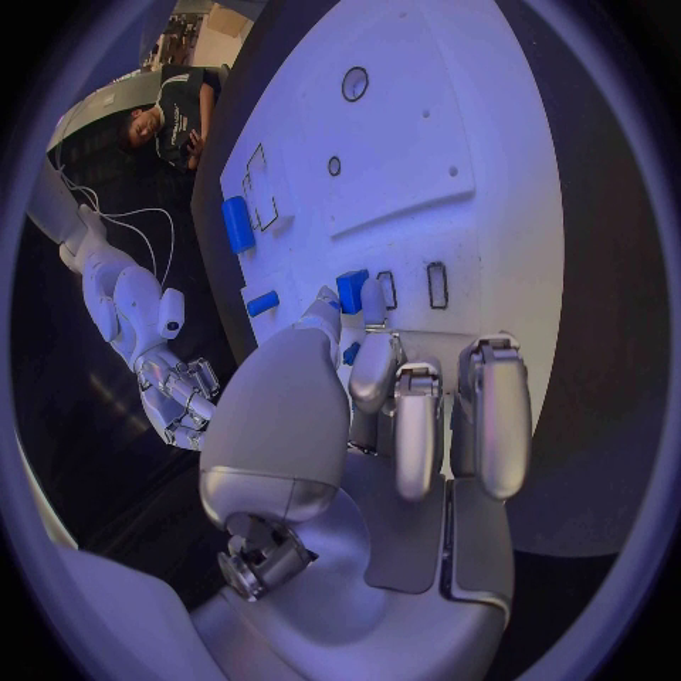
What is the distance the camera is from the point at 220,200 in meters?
0.291

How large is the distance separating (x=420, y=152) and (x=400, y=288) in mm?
72

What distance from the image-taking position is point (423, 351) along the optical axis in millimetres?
143

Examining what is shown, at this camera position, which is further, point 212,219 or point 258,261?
point 212,219

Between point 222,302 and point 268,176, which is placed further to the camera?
point 222,302

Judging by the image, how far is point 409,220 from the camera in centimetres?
11.4

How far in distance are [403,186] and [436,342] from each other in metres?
0.088

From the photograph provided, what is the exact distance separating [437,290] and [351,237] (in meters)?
0.076

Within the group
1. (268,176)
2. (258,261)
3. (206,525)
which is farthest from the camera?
(206,525)

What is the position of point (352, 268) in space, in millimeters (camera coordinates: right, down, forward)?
(7, -46, 150)

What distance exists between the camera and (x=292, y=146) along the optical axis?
144 mm

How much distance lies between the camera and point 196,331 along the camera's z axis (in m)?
0.880

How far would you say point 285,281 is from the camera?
0.697 feet

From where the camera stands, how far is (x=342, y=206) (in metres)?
0.133

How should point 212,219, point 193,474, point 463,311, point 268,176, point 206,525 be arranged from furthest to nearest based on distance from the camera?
point 193,474 > point 206,525 > point 212,219 > point 268,176 > point 463,311

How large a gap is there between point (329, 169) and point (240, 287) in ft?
0.961

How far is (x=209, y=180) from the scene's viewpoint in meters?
0.300

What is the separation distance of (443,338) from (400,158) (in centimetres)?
10.0

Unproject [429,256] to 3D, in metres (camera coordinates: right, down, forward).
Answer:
(0.052, -0.042, 0.108)

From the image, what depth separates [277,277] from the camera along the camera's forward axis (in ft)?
0.713

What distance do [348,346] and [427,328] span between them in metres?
0.088

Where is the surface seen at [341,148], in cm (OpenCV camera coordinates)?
(-0.2, -11.2, 11.4)

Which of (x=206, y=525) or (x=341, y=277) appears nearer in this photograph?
(x=341, y=277)
